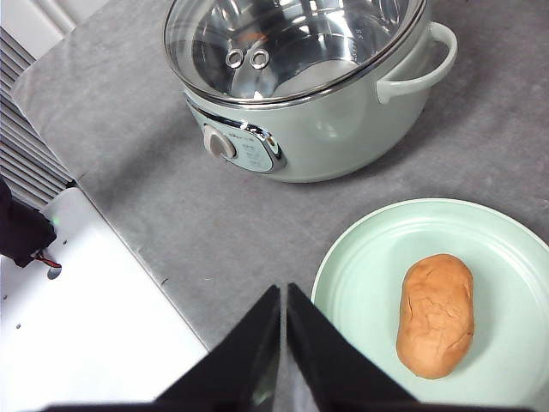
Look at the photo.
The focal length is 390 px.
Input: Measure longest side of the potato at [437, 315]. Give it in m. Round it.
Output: about 0.09 metres
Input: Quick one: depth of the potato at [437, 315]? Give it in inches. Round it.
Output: about 11 inches
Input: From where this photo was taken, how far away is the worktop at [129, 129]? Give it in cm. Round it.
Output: about 55 centimetres
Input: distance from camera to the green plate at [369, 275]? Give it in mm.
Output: about 349 millimetres
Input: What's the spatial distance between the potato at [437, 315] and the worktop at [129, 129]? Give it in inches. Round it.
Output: about 18 inches
